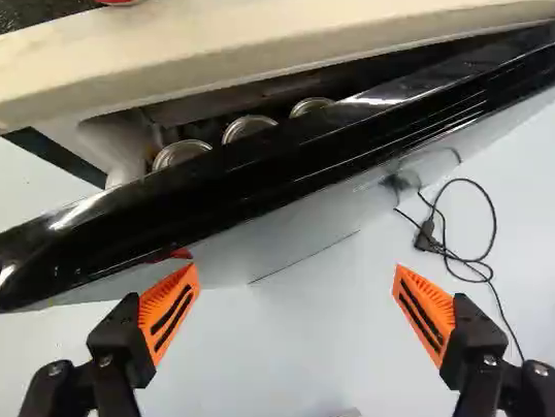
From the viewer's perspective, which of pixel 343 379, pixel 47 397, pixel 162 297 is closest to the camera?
pixel 47 397

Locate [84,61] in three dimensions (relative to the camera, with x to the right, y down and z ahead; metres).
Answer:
(-0.107, -0.082, 0.146)

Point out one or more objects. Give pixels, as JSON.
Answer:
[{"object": "ajar black door", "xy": [265, 163]}]

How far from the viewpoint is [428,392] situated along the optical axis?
76.1 centimetres

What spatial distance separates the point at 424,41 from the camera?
17.2 centimetres

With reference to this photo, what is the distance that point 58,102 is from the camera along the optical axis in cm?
15.1

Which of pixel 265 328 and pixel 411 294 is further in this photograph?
pixel 265 328

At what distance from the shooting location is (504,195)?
95.3 centimetres

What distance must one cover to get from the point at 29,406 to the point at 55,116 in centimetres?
15.2

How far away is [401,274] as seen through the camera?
161mm

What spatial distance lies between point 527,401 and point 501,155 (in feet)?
4.29

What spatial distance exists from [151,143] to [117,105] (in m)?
0.14

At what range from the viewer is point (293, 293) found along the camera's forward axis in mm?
854

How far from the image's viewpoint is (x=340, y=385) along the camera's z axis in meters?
0.77

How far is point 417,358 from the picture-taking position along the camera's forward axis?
2.599 feet

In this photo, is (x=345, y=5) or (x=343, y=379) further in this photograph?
(x=343, y=379)

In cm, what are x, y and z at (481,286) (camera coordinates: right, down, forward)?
(76.7, 29.3, 85.5)

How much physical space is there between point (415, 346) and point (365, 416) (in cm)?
28.1
